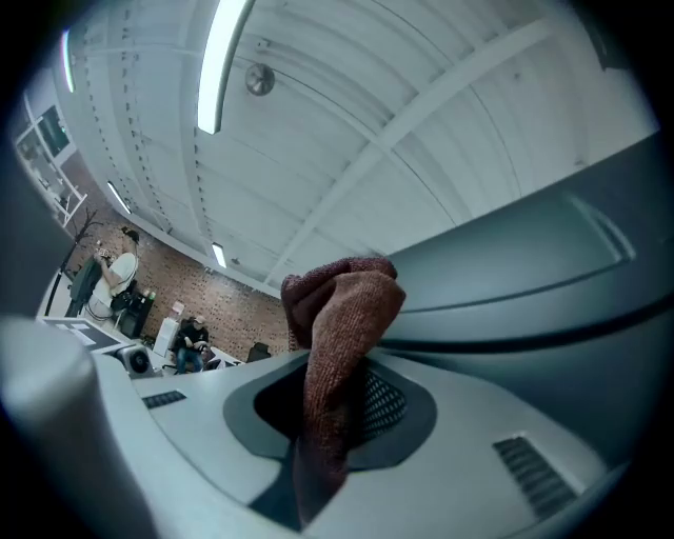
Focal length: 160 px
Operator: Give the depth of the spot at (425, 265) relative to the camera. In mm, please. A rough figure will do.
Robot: Roughly 147 millimetres.
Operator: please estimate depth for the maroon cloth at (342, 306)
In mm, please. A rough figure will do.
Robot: About 87 millimetres.
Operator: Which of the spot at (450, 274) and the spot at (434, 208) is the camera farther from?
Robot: The spot at (434, 208) is the more distant one.
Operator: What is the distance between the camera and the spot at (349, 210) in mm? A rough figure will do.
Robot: The camera is 1652 millimetres from the spot at (349, 210).
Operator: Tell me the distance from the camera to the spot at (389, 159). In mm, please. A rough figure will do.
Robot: It's 1085 millimetres away.
